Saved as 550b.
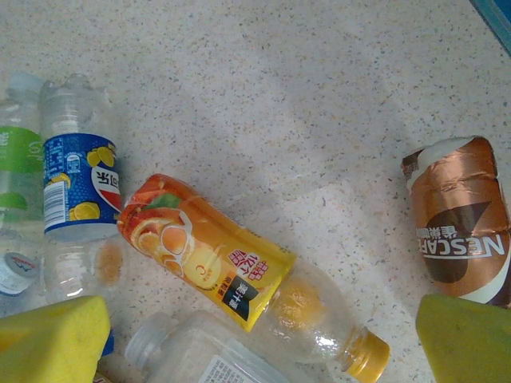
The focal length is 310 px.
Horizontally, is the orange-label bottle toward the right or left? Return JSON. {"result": "left"}
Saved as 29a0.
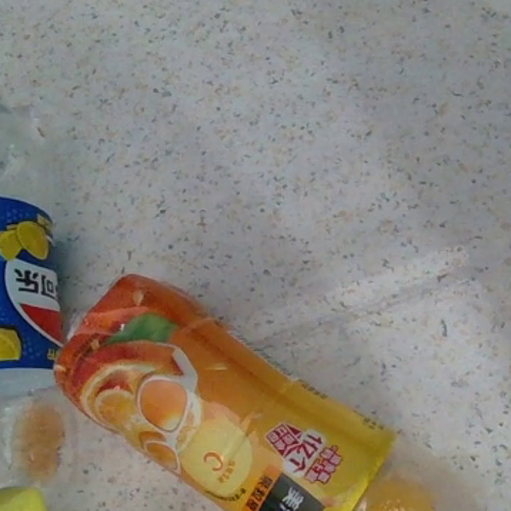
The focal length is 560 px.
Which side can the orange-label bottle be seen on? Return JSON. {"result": "left"}
